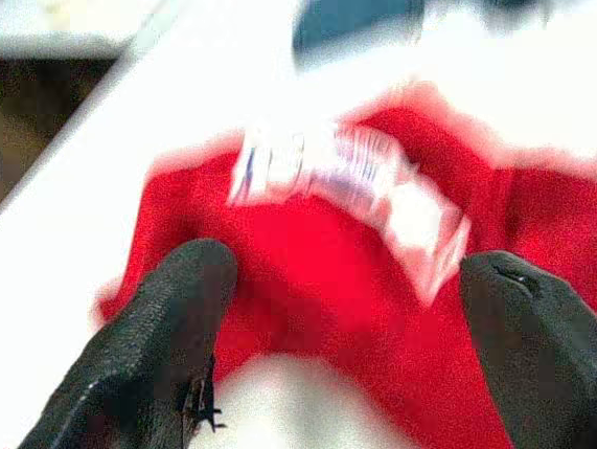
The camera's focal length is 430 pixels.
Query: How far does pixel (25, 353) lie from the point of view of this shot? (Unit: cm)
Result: 32.2 cm.
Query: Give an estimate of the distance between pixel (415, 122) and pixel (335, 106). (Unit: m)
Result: 0.109 m.
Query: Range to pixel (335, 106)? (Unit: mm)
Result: 376 mm.
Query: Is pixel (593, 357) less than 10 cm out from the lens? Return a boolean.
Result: True
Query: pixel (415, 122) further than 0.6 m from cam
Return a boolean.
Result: False
